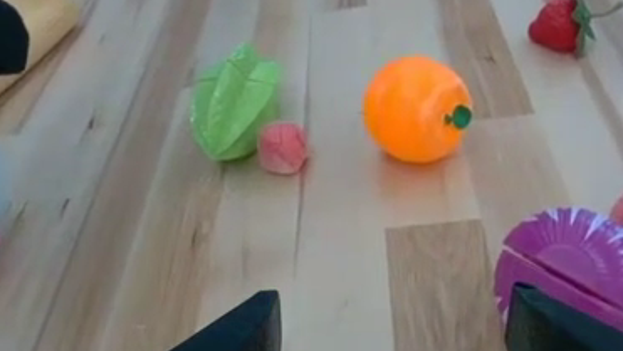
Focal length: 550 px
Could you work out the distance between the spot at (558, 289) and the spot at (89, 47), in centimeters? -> roughly 40.6 centimeters
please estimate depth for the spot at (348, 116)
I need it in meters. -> roughly 0.332 meters
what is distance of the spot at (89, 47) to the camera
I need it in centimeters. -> roughly 45.5 centimeters
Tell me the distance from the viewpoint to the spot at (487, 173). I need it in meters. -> roughly 0.277 meters
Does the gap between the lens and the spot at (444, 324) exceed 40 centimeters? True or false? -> false
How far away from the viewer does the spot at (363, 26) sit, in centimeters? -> roughly 40.7 centimeters
